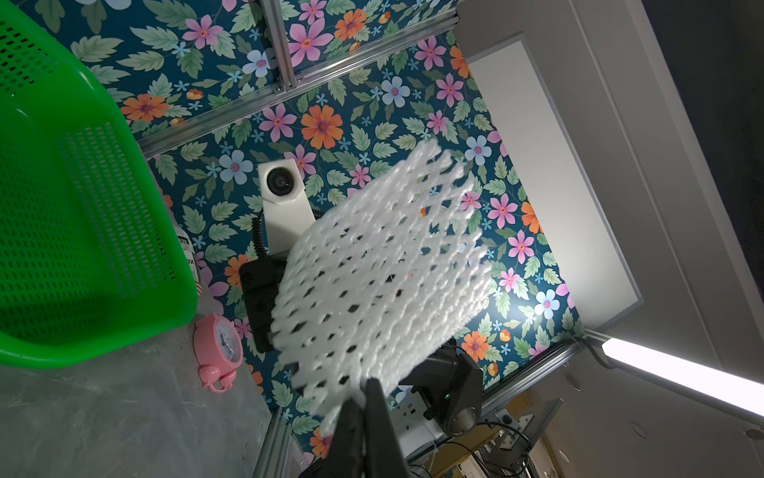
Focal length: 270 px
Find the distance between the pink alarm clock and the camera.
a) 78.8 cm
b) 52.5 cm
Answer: b
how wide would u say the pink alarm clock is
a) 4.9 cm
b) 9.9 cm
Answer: b
